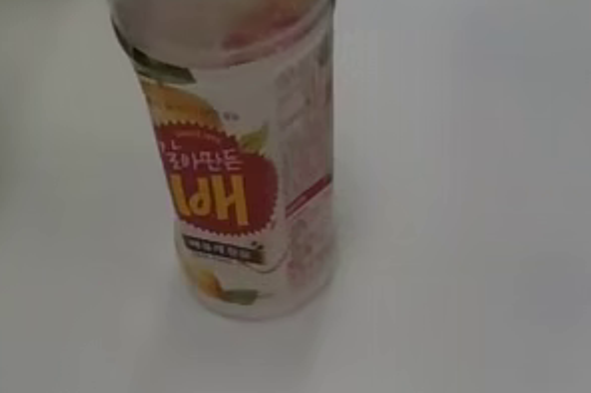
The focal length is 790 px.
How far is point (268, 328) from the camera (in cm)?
33.3
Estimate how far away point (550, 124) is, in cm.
36.8
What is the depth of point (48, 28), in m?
0.46
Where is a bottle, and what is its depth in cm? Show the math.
Location: (226, 56)
Endpoints: (110, 14), (332, 14)
Span in the image = 332 − 110 = 222 px
True span ≈ 6.3 cm
Depth = focal length × true span ÷ span in the image = 790 × 6.3 ÷ 222 = 22.4 cm
